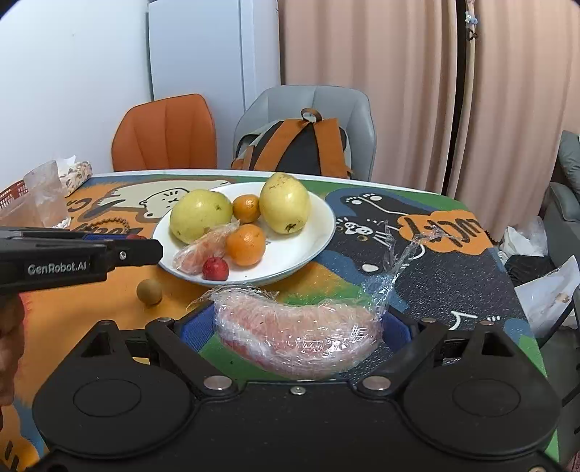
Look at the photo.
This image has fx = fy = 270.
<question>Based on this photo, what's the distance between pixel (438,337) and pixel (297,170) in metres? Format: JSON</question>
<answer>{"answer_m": 0.668}</answer>
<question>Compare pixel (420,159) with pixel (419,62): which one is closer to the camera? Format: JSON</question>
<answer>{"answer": "pixel (419,62)"}</answer>
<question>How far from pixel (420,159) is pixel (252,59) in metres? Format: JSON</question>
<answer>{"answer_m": 1.048}</answer>
